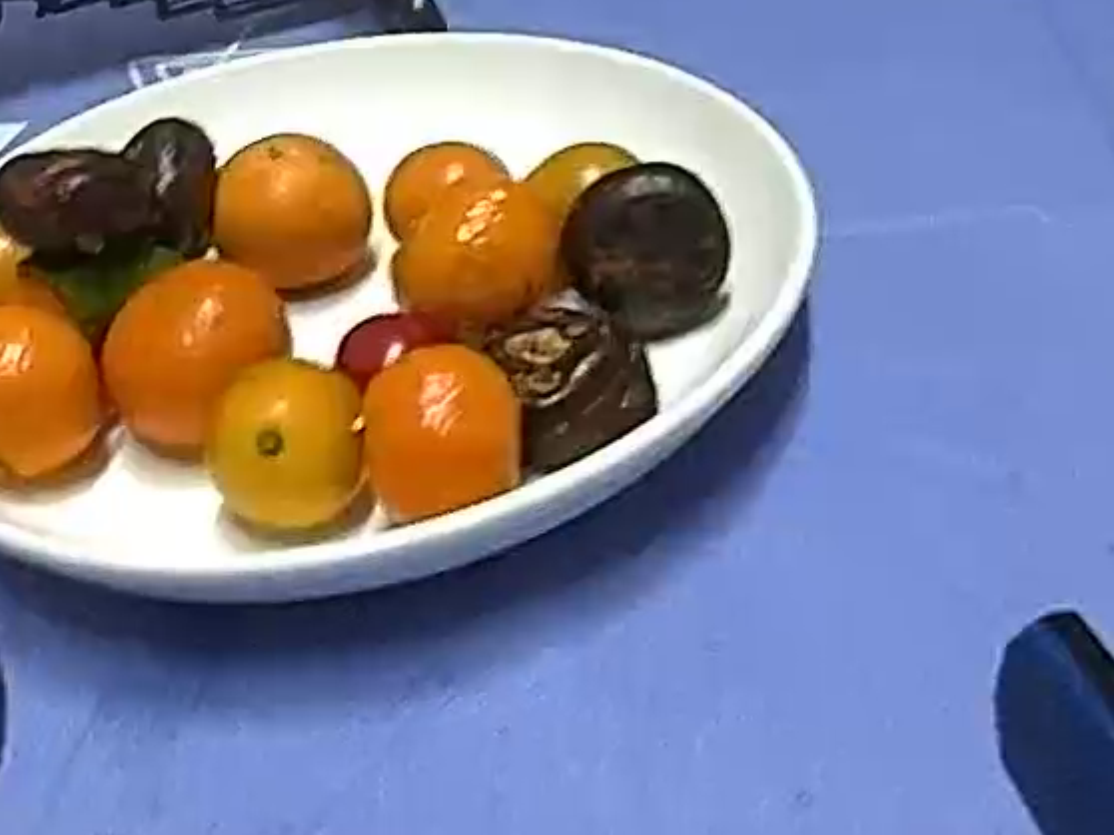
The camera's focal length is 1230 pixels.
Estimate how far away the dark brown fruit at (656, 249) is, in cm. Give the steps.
True size ≈ 4.3 cm
Edges: (585, 189), (719, 302)
Size in the image = √((719 - 585)² + (302 - 189)²) = 175 px
Depth = focal length · true size / size in the image = 1230 · 4.3 / 175 = 30.2 cm
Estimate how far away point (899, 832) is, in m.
0.19
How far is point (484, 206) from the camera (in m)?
0.29
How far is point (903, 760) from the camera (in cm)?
20.1
